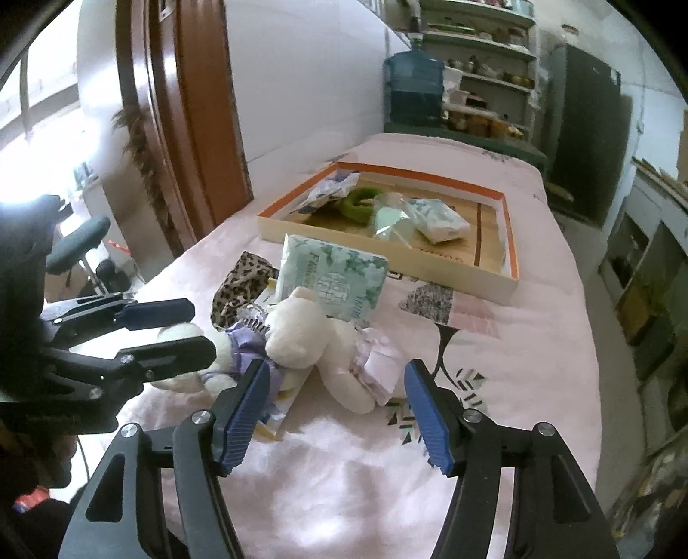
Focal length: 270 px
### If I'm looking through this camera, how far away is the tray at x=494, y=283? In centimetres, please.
22.0 cm

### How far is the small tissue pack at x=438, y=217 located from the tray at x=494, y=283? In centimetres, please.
10.3 cm

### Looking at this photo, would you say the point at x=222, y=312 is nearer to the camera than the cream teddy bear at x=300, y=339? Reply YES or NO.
NO

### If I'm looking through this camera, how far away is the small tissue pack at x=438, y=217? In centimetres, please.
28.0 cm

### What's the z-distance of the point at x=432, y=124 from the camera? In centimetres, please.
101.9 cm

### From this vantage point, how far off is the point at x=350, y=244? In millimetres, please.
270 mm

